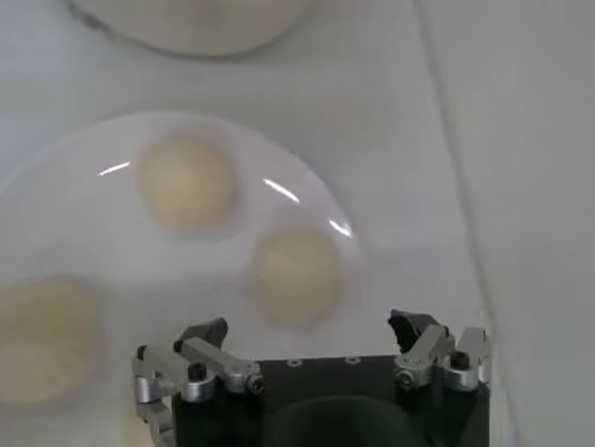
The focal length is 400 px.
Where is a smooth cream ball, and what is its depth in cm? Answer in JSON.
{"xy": [27, 340], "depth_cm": 27.9}
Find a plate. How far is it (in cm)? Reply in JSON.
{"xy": [64, 221], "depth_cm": 30.4}
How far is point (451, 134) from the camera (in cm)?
49.4
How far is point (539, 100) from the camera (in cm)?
39.6
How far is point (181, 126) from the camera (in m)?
0.355
